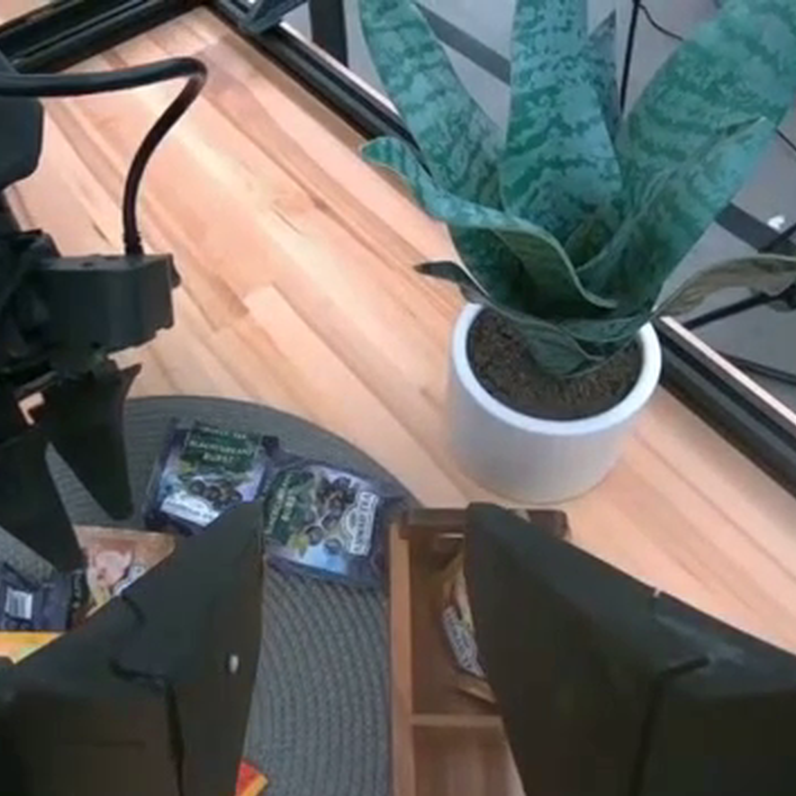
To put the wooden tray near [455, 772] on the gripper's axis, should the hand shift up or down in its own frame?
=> Down.
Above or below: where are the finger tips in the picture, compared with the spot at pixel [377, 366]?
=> Below.
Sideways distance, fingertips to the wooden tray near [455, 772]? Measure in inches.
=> Right: 2.1 in.
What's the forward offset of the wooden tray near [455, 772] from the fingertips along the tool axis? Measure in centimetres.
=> Approx. 13.5 cm.
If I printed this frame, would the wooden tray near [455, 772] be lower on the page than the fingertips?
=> Yes.
